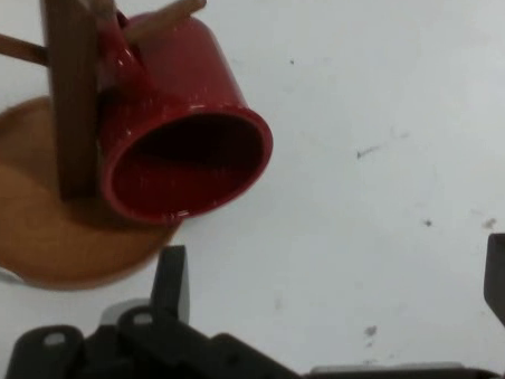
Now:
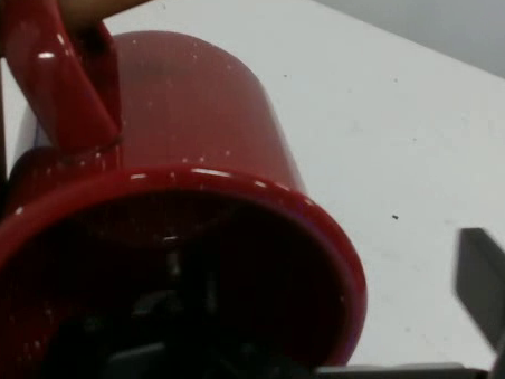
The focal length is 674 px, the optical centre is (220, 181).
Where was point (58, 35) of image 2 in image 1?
[125, 50]
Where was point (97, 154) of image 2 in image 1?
[151, 102]
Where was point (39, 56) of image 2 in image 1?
[119, 63]
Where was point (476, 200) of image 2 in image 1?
[342, 40]
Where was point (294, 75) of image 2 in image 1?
out of view
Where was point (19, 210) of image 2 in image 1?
[125, 133]
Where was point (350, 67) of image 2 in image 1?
out of view
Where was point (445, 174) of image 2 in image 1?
[322, 23]
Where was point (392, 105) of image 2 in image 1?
out of view
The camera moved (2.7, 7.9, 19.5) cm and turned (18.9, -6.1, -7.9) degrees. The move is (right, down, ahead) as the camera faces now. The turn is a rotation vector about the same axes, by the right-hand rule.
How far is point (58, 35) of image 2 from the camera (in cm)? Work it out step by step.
Same point in image 1: (125, 50)
Lens distortion: small
Corrected for the turn = (125, 50) rotated by (-18.9, 6.1, 7.9) degrees = (202, 268)
Disparity in y = 268 − 35 = 233 px
Pixels from centre = 268 − 181 = 87 px
Depth = (focal length × move down − pixels from centre × move ahead) / disparity = (674 × 7.9 − 87 × 19.5) / 233 = (5324.6 − 1696.5) / 233 = 3628.1 / 233 = 15.6 cm
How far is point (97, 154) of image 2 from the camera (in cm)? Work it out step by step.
Same point in image 1: (151, 102)
Lens distortion: small
Corrected for the turn = (151, 102) rotated by (-18.9, 6.1, 7.9) degrees = (219, 322)
Disparity in y = 322 − 154 = 168 px
Pixels from centre = 322 − 181 = 141 px
Depth = (focal length × move down − pixels from centre × move ahead) / disparity = (674 × 7.9 − 141 × 19.5) / 168 = (5324.6 − 2749.5) / 168 = 2575.1 / 168 = 15.3 cm
